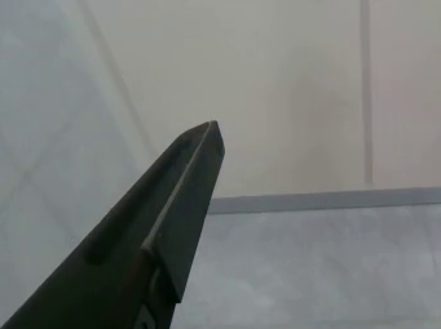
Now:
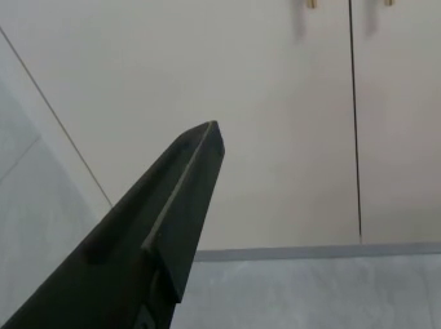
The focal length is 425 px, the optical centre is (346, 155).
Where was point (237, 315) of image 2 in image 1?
[260, 255]
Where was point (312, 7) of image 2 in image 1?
out of view
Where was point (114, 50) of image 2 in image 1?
[168, 7]
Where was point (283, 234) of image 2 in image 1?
[302, 179]
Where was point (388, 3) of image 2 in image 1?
out of view
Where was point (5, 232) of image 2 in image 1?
[75, 161]
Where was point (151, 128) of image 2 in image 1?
[194, 77]
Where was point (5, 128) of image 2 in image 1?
[75, 75]
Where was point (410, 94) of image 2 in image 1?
[412, 45]
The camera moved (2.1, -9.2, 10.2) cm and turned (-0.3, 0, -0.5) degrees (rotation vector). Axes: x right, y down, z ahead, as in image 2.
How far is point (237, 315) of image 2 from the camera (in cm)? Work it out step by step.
Same point in image 1: (260, 255)
Lens distortion: small
Corrected for the turn = (260, 255) rotated by (0.3, 0, 0.5) degrees = (259, 252)
Shift in y = 252 − 315 = -63 px
Pixels from centre = 252 − 155 = 97 px
Depth = (focal length × move down − pixels from centre × move ahead) / shift = (425 × (-9.2) − 97 × 10.2) / (-63) = (-3910 − 989.4) / (-63) = -4899.4 / (-63) = 77.8 cm
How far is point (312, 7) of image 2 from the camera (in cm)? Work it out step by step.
Same point in image 1: out of view, so can't triangulate
Estimated depth ≈ 43.6 cm
